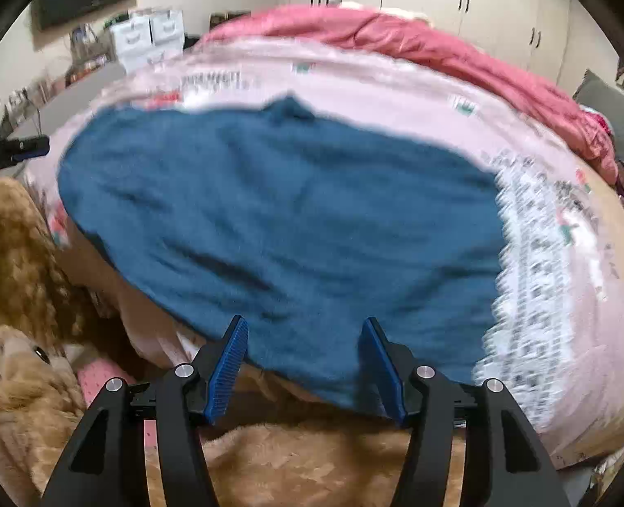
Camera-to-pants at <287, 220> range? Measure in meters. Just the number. 0.144
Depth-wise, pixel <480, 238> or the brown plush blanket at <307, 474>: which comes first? brown plush blanket at <307, 474>
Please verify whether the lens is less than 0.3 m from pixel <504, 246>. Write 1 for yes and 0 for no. 1
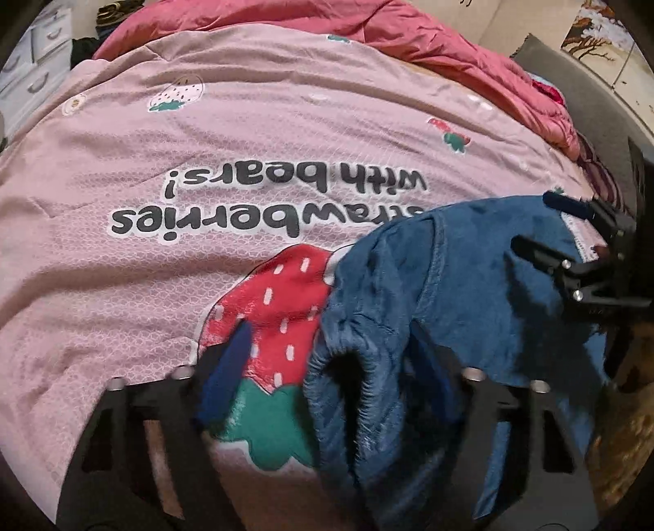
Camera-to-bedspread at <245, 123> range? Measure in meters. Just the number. 0.165
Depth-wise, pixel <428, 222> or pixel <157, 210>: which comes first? pixel <157, 210>
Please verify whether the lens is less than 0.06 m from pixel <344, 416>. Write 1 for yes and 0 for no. 0
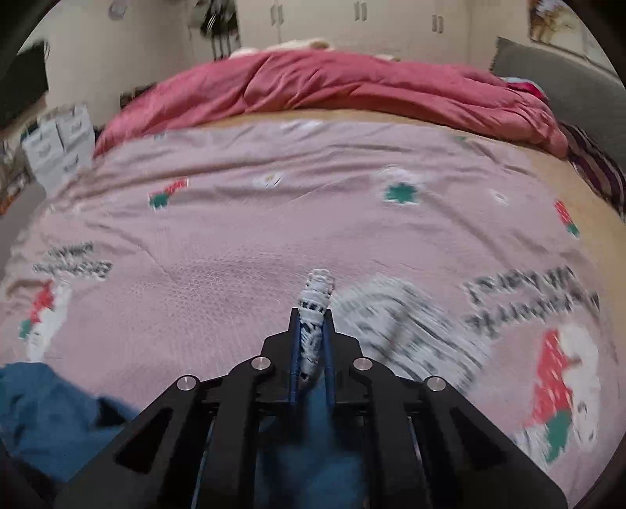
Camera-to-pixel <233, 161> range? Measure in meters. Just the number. 0.305
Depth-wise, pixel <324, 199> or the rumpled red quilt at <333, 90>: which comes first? pixel <324, 199>
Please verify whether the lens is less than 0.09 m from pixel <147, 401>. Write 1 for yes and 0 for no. 0
